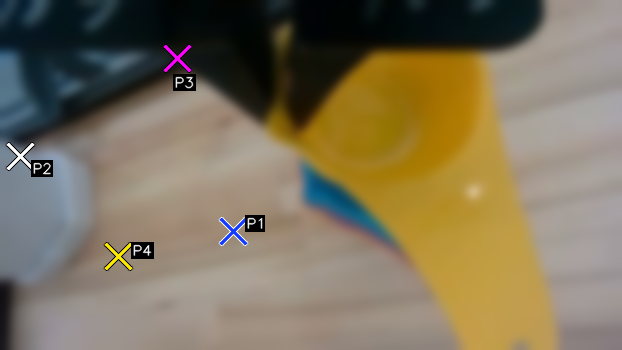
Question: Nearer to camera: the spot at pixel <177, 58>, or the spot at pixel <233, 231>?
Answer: the spot at pixel <177, 58>

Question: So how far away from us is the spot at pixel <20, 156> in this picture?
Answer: 26.6 cm

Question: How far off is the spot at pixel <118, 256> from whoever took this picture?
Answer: 28.1 cm

